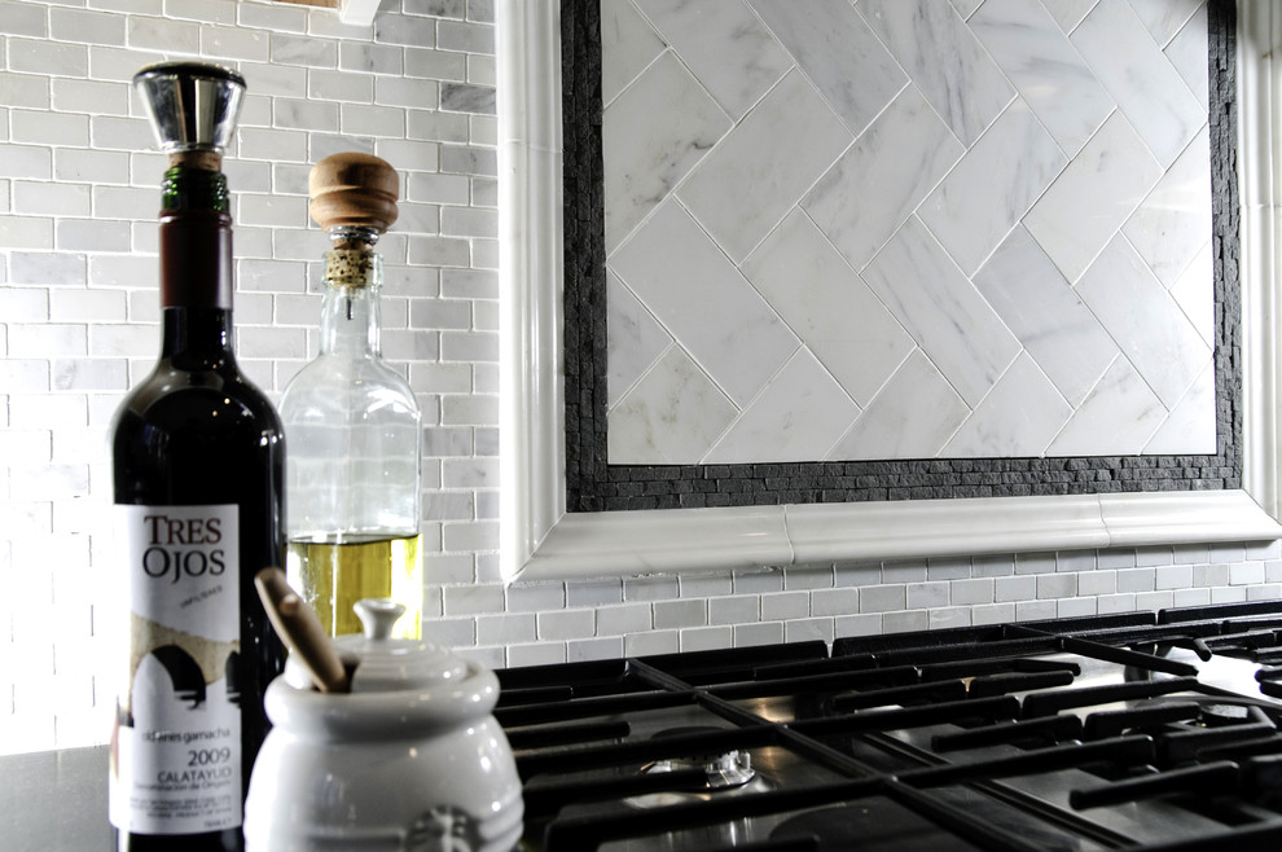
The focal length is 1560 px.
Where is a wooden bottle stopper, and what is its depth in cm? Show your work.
Pixel: (354, 192)
Opposite edges: (307, 187), (396, 197)
Size in pixels = √((396 - 307)² + (197 - 187)²) = 90 px
Real size ≈ 4.8 cm
Distance = focal length × real size / size in pixels = 1560 × 4.8 / 90 = 83.2 cm
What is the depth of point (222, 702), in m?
0.666
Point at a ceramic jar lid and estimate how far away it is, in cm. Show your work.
Pixel: (395, 654)
Opposite edges: (341, 636), (456, 681)
Size in pixels = √((456 - 341)² + (681 - 636)²) = 123 px
Real size ≈ 4.9 cm
Distance = focal length × real size / size in pixels = 1560 × 4.9 / 123 = 62.1 cm
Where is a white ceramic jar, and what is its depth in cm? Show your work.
Pixel: (385, 754)
Opposite edges: (255, 767), (506, 741)
Size in pixels = √((506 - 255)² + (767 - 741)²) = 252 px
Real size ≈ 9.6 cm
Distance = focal length × real size / size in pixels = 1560 × 9.6 / 252 = 59.4 cm
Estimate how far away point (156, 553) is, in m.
0.662
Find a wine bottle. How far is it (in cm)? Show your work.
Pixel: (193, 510)
Opposite edges: (187, 847), (200, 64)
Size in pixels = √((200 - 187)² + (847 - 64)²) = 783 px
Real size ≈ 33.8 cm
Distance = focal length × real size / size in pixels = 1560 × 33.8 / 783 = 67.3 cm
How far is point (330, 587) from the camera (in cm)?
81.2
